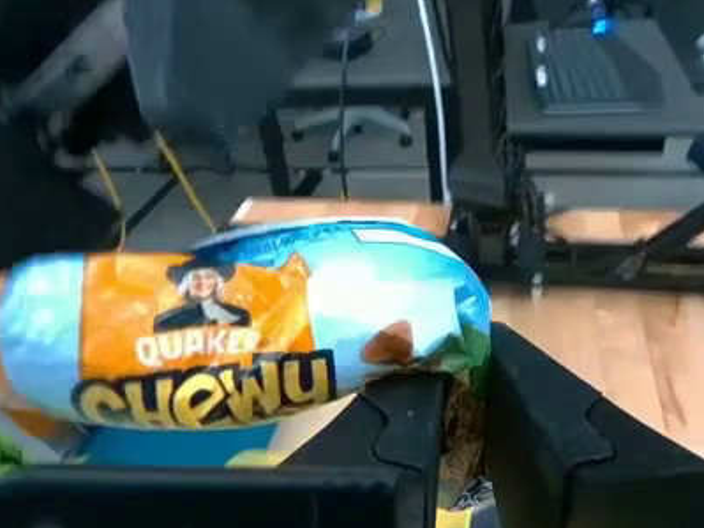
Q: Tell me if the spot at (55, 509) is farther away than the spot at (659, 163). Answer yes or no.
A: no
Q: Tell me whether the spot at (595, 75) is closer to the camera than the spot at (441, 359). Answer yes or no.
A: no
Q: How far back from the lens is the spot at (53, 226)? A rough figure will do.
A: The camera is 140 mm from the spot at (53, 226).
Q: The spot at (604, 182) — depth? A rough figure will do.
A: It's roughly 2377 mm from the lens.
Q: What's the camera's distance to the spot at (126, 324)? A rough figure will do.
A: Approximately 86 mm.
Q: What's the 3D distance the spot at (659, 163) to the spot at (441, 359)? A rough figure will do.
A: Somewhere around 2790 mm.
